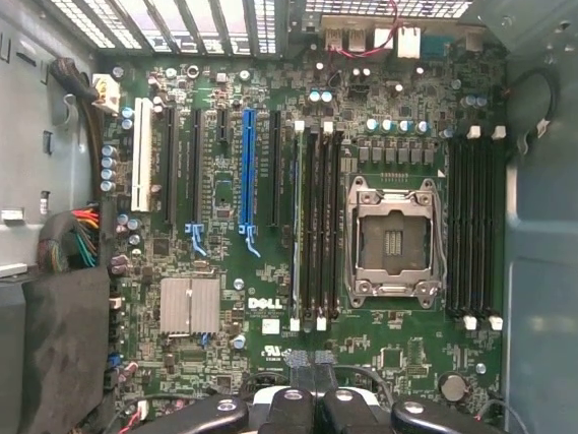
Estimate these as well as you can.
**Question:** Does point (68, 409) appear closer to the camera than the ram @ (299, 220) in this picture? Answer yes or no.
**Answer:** yes

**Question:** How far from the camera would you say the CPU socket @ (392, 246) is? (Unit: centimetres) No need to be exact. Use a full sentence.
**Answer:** From where the picture was taken, the CPU socket @ (392, 246) is about 32 cm away.

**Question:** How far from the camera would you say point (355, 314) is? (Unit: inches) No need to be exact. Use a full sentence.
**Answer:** Looking through the camera, point (355, 314) is about 13 in away.

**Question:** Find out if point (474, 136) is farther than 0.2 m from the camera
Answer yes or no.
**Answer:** yes

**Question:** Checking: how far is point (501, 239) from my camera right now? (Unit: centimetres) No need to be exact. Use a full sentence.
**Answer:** Relative to the camera, point (501, 239) sits at a depth of 33 cm.

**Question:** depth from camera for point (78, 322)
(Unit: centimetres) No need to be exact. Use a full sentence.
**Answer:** The camera is separated from point (78, 322) by 25 cm.

